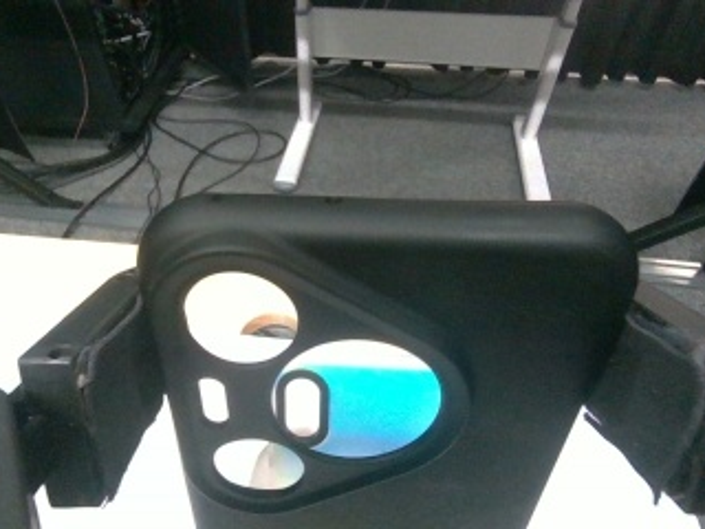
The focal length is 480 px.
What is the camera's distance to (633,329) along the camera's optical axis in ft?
0.253

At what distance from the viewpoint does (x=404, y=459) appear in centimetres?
8.8

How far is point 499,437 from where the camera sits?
3.41 inches

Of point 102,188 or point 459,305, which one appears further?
point 102,188

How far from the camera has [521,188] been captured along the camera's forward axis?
1506 mm

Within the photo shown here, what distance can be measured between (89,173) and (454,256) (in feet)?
5.517

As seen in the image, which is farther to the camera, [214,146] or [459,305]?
[214,146]

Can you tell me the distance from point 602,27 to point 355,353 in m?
2.173

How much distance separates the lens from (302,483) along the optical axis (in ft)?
0.296

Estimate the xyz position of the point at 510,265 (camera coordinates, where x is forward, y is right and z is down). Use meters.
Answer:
(0.072, 0.023, 0.000)

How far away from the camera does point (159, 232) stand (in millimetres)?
71

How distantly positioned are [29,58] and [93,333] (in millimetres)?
1534

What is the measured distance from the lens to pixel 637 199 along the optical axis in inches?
59.24

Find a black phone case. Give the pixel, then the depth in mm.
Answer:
[393,364], 80 mm

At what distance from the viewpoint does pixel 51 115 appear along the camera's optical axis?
4.538 feet

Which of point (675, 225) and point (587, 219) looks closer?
point (587, 219)

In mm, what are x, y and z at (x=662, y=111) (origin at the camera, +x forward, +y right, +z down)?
(1855, 1147, -570)

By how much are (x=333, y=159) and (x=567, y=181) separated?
29.06 inches
